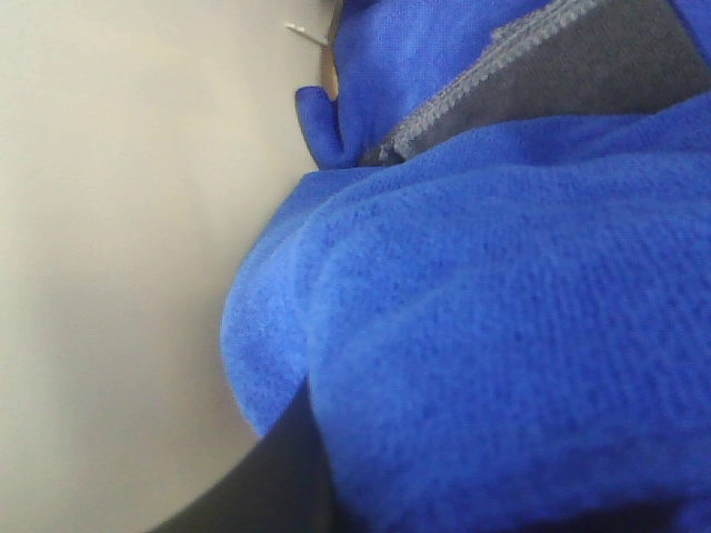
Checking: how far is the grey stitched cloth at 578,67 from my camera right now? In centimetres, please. 19.1 cm.
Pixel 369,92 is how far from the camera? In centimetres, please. 23.8 cm.
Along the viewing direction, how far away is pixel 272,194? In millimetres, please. 228 mm.
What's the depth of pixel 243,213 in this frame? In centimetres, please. 21.0 cm.
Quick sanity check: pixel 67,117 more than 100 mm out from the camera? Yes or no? Yes.
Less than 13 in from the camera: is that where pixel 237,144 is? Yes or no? Yes.
